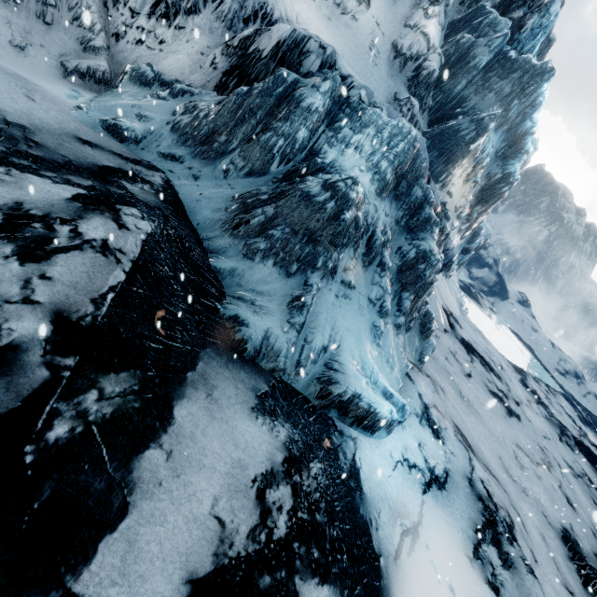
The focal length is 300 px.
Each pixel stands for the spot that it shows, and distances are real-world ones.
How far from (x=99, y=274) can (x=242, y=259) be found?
3.39m

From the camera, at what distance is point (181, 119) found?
8562 mm

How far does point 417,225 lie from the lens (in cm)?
1019

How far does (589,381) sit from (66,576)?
86.6 meters

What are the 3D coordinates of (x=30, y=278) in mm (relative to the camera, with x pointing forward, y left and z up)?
(3529, 3171, 237)

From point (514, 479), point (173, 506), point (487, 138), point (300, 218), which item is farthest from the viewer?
point (487, 138)

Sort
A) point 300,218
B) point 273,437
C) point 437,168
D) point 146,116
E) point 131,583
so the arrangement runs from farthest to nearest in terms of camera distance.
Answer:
1. point 437,168
2. point 146,116
3. point 300,218
4. point 273,437
5. point 131,583

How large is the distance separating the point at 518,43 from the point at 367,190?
2287 centimetres

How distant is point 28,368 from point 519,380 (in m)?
26.1

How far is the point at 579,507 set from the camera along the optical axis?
12258 millimetres

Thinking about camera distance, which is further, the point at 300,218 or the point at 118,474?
the point at 300,218

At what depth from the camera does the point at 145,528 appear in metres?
3.08

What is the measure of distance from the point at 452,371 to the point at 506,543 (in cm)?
668

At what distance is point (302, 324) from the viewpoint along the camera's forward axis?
21.4 ft

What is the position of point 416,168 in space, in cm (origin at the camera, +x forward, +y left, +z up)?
(973, -385, 424)

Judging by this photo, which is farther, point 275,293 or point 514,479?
point 514,479

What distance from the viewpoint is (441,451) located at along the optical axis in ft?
27.0

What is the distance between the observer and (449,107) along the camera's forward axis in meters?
20.7

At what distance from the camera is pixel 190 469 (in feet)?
12.0

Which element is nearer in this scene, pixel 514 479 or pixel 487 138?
pixel 514 479

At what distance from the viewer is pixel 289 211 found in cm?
714

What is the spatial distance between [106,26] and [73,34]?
3.54 ft

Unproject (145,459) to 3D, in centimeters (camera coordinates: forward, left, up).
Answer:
(338, 173, -182)
